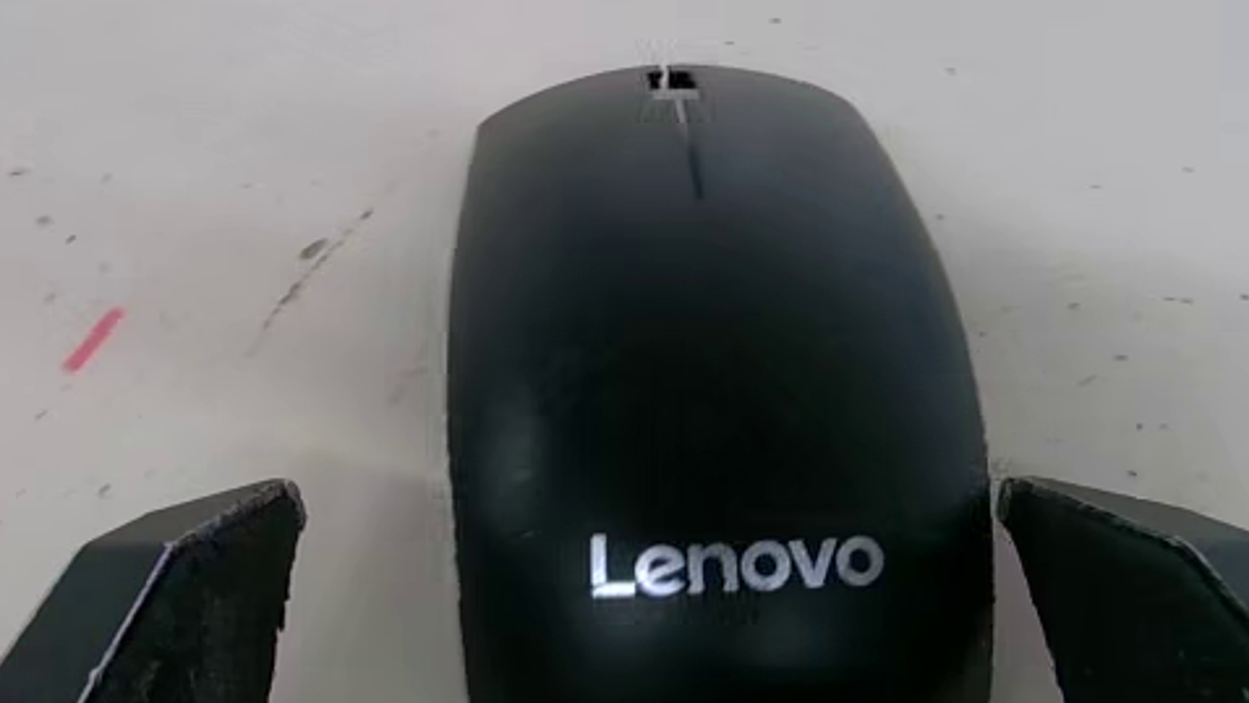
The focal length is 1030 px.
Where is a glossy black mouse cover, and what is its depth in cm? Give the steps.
Location: (717, 445)
Opposite edges: (455, 504), (985, 468)
Size in pixels = √((985 − 455)² + (504 − 468)²) = 531 px
True size ≈ 5.3 cm
Depth = focal length × true size ÷ size in pixels = 1030 × 5.3 ÷ 531 = 10.3 cm
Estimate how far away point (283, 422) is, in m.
0.134
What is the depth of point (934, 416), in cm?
10.4
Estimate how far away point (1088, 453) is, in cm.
12.4
